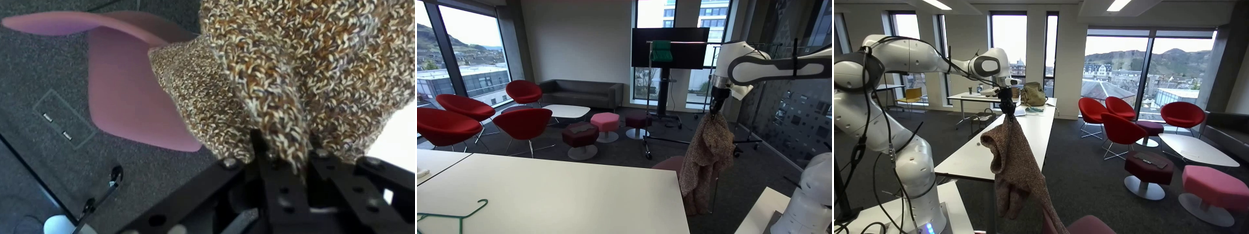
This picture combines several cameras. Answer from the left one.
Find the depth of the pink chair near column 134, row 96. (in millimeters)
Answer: Roughly 1032 mm from the viewpoint.
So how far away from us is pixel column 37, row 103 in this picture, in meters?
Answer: Roughly 1.708 m.
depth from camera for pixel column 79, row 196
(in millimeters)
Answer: 1981 mm or so.
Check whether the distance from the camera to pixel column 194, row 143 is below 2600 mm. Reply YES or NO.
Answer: YES
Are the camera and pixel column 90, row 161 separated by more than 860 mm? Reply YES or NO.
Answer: YES
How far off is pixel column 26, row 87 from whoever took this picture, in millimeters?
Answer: It's 1676 mm away.
